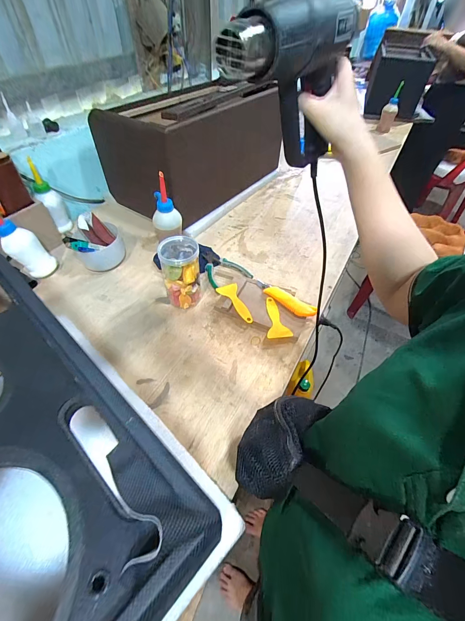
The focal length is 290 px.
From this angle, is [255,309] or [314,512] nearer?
[314,512]

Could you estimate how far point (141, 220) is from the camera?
935 mm

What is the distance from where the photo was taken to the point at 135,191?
895 millimetres

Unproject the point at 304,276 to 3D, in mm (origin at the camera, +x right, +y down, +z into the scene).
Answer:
(198, -94, 784)

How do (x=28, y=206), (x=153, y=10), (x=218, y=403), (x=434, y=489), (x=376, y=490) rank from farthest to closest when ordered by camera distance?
(x=153, y=10) > (x=28, y=206) > (x=218, y=403) > (x=376, y=490) > (x=434, y=489)

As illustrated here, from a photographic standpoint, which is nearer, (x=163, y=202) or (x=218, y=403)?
(x=218, y=403)

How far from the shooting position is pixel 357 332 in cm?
176.8

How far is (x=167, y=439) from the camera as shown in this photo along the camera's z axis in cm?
45.9

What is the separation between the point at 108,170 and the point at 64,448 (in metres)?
0.862

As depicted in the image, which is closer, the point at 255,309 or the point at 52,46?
the point at 255,309

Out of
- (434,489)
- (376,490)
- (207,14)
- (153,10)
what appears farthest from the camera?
(207,14)

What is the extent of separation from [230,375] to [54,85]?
1.018 m

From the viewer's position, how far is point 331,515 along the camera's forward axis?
21.1 cm

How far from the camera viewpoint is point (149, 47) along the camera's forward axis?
1.036 meters

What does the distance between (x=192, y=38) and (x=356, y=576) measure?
158.3cm

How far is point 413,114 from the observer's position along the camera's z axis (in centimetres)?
186.5

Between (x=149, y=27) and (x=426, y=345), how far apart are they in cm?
134.1

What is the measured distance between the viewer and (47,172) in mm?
820

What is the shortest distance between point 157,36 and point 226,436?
4.344ft

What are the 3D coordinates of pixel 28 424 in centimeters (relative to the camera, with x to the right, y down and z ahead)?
(-17.5, 9.8, 24.6)

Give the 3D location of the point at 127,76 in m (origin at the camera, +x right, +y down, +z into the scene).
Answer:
(-0.385, -0.861, 1.050)

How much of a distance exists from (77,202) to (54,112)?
0.279m

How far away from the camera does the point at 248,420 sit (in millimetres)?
516
